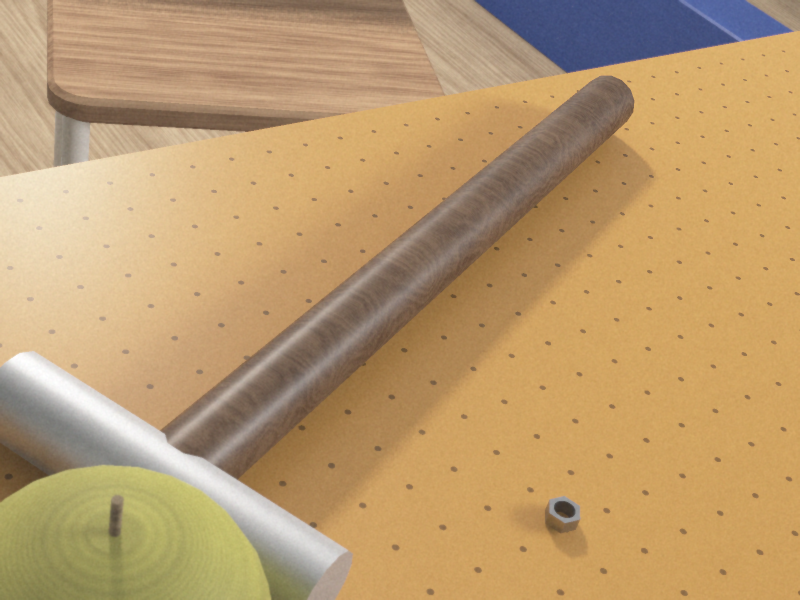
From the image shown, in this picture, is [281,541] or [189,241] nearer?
[281,541]

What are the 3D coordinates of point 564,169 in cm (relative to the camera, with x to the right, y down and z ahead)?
(6.8, -5.4, 50.9)

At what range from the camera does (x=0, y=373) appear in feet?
1.131

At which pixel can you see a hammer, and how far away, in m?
(304, 355), 0.376 m

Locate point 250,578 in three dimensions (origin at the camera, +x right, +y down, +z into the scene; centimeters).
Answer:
(-3.2, 6.1, 26.9)

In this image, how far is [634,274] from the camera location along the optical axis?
19.27 inches

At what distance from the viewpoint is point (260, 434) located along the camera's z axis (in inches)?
13.98

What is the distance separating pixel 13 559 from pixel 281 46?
1.222 metres

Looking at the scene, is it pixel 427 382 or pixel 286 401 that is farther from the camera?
pixel 427 382

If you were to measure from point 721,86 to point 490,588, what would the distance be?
1.210ft

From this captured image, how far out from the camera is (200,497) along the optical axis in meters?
0.278

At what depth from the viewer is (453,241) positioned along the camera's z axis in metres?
0.441

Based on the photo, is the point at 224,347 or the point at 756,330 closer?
the point at 224,347

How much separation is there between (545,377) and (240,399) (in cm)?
12.2

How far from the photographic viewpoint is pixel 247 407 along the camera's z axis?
355 millimetres

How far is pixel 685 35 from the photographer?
2265 mm

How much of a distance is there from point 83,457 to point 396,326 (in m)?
0.120

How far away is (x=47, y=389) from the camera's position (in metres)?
0.342
